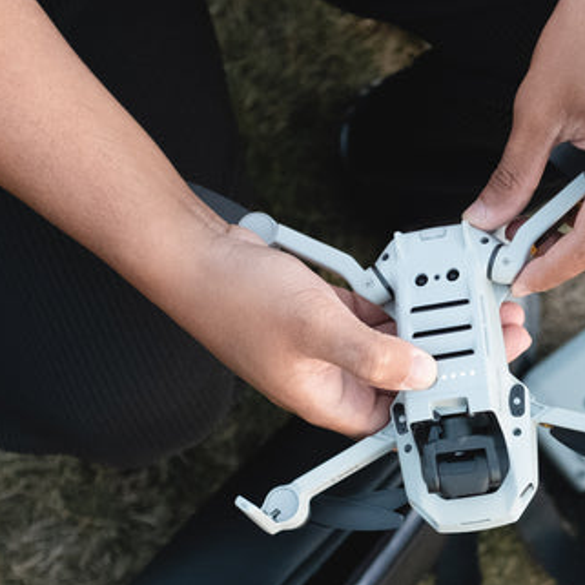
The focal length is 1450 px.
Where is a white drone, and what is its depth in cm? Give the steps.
Pixel: (469, 390)
Edge pixels: (396, 234), (513, 522)
Size in pixels = sqrt((513 - 396)^2 + (522 - 234)^2) = 311 px
Real size: about 15.3 cm
Distance = focal length * real size / size in pixels = 1450 * 15.3 / 311 = 71.3 cm
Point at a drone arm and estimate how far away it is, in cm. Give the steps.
Pixel: (314, 483)
Edge pixels: (254, 522), (394, 432)
Size in pixels = sqrt((394 - 254)^2 + (522 - 432)^2) = 166 px
Real size: about 8.2 cm
Distance = focal length * real size / size in pixels = 1450 * 8.2 / 166 = 71.6 cm
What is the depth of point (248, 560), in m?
0.941
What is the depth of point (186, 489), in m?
1.083
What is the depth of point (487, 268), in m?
0.744
